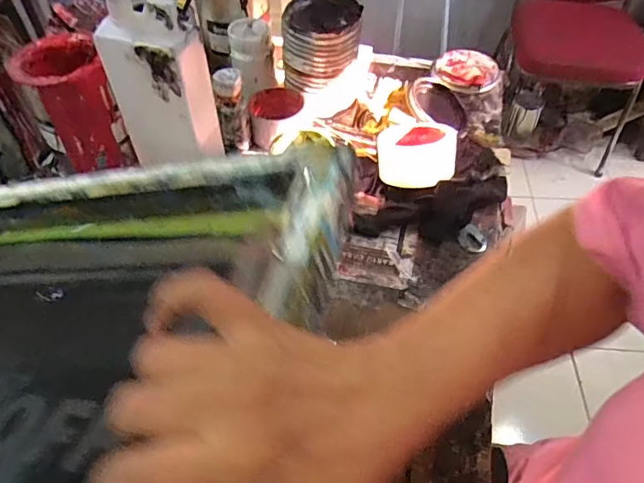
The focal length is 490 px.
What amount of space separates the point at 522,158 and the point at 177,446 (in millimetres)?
1885

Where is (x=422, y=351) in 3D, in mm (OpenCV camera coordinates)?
(52, 57, 253)

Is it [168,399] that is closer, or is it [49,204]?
[168,399]

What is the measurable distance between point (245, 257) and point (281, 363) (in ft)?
0.590

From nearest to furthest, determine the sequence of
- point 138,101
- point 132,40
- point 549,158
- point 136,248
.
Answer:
1. point 136,248
2. point 132,40
3. point 138,101
4. point 549,158

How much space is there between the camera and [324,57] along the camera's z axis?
0.643 meters

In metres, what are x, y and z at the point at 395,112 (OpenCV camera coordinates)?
(0.099, -0.172, 0.667)

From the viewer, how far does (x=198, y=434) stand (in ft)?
0.620

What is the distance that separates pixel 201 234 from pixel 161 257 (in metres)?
0.038

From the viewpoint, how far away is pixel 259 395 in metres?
0.201

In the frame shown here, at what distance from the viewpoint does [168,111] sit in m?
0.540

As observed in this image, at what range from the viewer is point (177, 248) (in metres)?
0.414

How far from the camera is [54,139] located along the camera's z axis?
0.596 m

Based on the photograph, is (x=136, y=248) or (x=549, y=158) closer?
(x=136, y=248)

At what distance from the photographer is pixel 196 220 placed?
1.406 ft

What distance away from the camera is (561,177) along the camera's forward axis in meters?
1.832

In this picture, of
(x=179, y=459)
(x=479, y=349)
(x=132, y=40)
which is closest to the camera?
(x=179, y=459)

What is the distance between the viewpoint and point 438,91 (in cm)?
71.9

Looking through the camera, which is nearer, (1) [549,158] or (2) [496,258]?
(2) [496,258]

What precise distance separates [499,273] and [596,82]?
176.0 cm

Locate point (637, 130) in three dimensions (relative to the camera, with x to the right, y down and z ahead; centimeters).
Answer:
(122.9, -42.8, 193.6)

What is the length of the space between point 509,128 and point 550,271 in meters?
1.789
